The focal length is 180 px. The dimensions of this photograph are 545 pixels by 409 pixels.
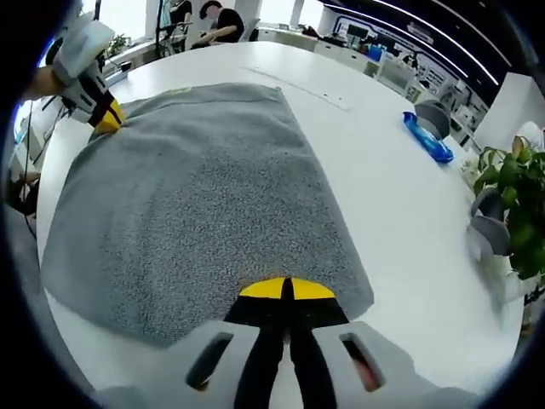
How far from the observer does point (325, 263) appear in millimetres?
124

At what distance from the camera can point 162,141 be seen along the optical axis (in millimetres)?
161

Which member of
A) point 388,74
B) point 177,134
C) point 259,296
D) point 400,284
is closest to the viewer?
point 259,296

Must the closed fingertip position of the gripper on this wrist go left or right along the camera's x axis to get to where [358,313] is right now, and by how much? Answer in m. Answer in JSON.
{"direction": "right", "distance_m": 0.048}

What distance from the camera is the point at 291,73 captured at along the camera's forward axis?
0.380 metres

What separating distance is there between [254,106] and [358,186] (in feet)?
0.558

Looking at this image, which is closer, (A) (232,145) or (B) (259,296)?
(B) (259,296)

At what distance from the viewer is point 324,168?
7.64 inches

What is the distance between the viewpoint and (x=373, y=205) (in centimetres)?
17.8

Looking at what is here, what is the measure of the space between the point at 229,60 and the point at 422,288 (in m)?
0.660

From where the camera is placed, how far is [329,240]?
5.31 inches

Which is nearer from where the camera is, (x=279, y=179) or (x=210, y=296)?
(x=210, y=296)

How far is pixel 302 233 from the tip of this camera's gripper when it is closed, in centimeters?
3.0

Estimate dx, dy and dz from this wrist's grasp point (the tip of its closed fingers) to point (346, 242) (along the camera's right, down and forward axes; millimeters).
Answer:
(41, -21, 8)

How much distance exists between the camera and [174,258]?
0.106m

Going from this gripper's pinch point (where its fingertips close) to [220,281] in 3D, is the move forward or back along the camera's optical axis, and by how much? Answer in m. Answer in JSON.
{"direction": "back", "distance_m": 0.023}

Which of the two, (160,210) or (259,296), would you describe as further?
(160,210)

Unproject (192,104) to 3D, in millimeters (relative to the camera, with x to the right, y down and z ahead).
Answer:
(-131, -140, 216)

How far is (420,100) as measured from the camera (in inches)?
60.94

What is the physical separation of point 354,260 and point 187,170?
162mm

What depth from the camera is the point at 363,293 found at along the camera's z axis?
116 mm

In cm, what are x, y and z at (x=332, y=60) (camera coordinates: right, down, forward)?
(24.5, -66.8, 65.6)

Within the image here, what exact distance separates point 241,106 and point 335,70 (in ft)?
1.725

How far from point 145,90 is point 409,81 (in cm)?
268.7

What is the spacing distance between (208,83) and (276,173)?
0.282 metres

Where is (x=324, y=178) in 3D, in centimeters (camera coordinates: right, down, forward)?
(4.1, -2.0, 16.9)

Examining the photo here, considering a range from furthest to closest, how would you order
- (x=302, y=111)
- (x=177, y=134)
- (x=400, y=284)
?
(x=302, y=111) > (x=177, y=134) > (x=400, y=284)
